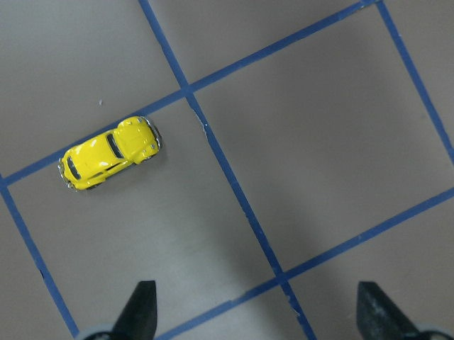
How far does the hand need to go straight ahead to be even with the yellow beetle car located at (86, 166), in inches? 7.7
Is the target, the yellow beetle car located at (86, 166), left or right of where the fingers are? left
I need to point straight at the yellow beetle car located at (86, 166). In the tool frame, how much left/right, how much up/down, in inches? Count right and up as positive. (-6.5, 1.7)
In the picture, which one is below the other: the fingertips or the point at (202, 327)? the point at (202, 327)
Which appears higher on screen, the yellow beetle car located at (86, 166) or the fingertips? the yellow beetle car located at (86, 166)
